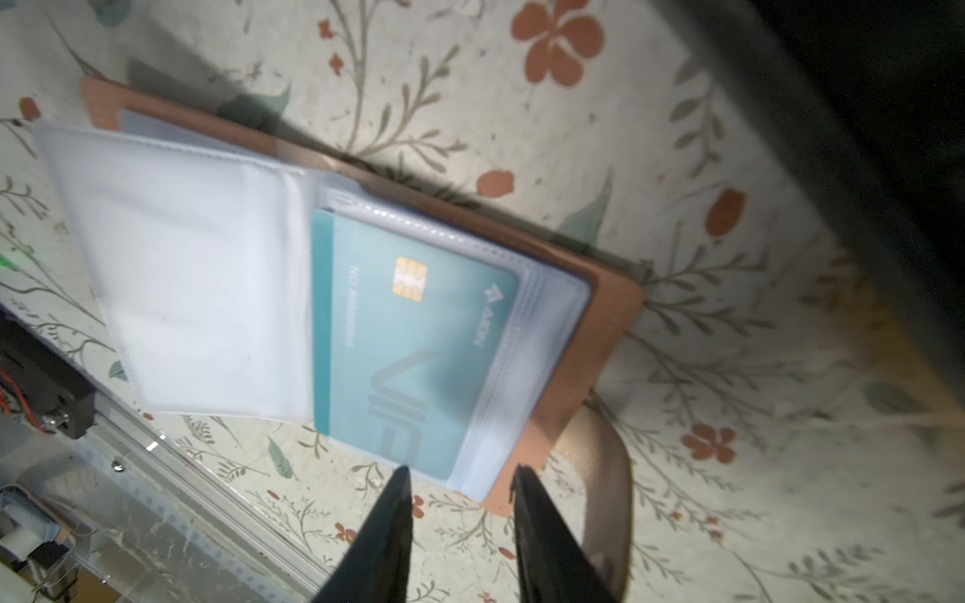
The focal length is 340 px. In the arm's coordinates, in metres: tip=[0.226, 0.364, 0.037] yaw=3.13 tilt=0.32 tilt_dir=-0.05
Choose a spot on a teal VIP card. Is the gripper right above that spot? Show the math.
Teal VIP card: at (413, 315)
Going straight down, the gripper lands at: (479, 437)
Offset right in the image: about -0.019 m
Offset up in the image: about 0.041 m
Image right, in the arm's axes = (cos(yaw), sin(yaw)) = (cos(3.13), sin(3.13)) = (-1.000, 0.012)
Image up, in the arm's axes = (-sin(yaw), cos(yaw)) = (-0.012, -1.000)
Move = offset right * image right + offset up * image up = -0.019 * (-1.000, 0.012) + 0.041 * (-0.012, -1.000) = (0.019, -0.041) m
New position = tip + move = (0.226, 0.364) + (0.019, -0.041) = (0.245, 0.323) m
Distance to move = sqrt(0.019^2 + (-0.041)^2) = 0.045 m
Lined up (within 0.02 m)? 0.045 >= 0.02, so no
